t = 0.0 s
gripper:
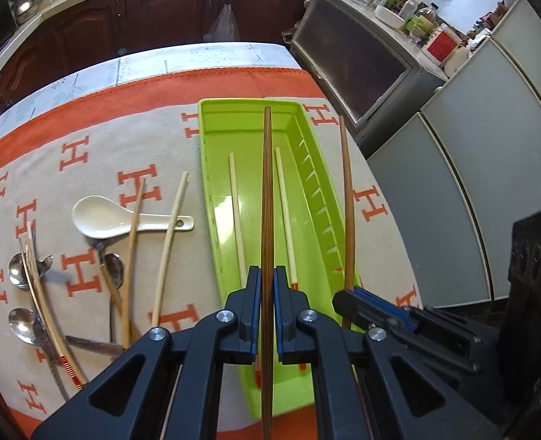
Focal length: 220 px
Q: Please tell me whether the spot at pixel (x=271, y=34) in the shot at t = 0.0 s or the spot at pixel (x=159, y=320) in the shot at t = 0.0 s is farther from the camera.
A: The spot at pixel (x=271, y=34) in the shot at t = 0.0 s
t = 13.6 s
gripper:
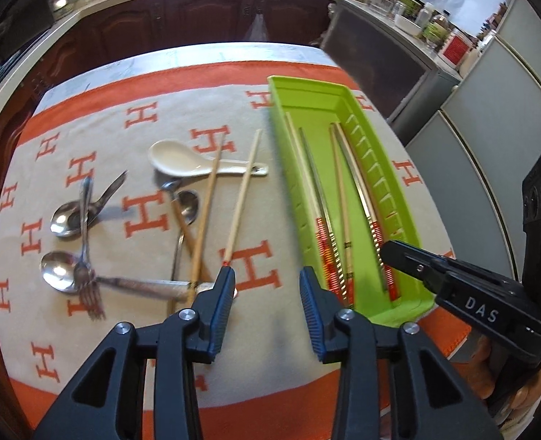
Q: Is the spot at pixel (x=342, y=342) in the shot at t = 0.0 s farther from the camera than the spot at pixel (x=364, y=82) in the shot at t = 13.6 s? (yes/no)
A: No
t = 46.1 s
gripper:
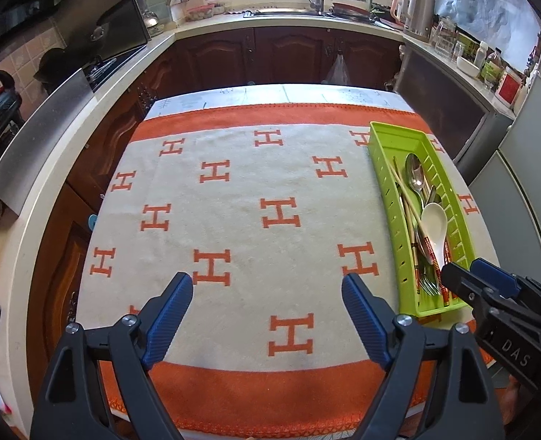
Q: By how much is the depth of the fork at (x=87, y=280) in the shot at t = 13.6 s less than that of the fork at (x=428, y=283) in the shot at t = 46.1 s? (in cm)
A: 7.8 cm
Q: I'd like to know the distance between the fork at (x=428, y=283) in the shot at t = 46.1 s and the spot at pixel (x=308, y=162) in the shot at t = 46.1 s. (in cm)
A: 24.5 cm
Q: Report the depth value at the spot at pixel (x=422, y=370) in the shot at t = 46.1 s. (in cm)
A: 17.1 cm
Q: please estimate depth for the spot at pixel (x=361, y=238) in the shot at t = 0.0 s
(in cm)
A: 24.9 cm
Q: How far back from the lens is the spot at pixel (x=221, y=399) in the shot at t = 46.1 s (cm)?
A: 17.3 cm
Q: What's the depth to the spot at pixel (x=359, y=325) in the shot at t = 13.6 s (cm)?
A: 7.1 cm
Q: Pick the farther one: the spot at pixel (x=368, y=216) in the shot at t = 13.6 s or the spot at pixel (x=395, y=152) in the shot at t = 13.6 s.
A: The spot at pixel (x=395, y=152) in the shot at t = 13.6 s
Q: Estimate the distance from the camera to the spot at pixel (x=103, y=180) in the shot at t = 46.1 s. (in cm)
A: 40.0 cm
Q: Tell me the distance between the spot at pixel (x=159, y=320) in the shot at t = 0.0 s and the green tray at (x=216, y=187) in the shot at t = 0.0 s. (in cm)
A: 14.2 cm
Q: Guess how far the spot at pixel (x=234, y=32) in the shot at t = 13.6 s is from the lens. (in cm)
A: 69.6 cm
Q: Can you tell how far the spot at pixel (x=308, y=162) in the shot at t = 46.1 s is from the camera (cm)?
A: 33.0 cm
